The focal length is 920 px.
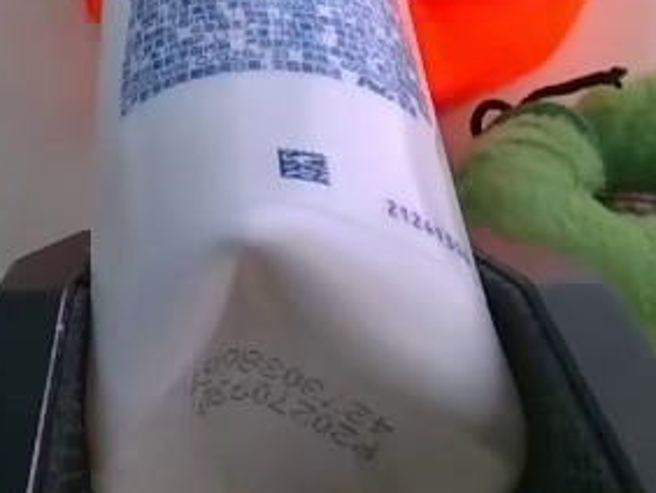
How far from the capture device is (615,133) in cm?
17.5

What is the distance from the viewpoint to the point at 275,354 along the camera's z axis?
0.069 metres

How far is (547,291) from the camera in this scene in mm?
80

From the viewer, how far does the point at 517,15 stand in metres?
0.188

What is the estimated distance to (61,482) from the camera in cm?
6.3

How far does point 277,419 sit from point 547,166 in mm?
103

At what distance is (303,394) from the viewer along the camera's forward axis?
7.0 cm

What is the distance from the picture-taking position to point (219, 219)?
68 millimetres

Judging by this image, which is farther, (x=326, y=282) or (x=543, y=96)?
(x=543, y=96)

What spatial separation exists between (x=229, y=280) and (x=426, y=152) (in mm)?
27

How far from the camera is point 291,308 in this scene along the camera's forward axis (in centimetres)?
6.7

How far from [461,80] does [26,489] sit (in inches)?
5.88

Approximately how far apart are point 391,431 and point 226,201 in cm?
2.1

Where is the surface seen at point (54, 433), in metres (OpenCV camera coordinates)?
(-0.019, 0.013, 0.063)

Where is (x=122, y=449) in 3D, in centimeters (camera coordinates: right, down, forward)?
(-1.6, 1.6, 7.1)

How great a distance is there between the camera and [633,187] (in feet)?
0.582

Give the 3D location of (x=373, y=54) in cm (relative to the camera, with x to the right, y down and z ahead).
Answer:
(0.4, -1.9, 9.2)

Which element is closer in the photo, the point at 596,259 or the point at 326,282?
the point at 326,282
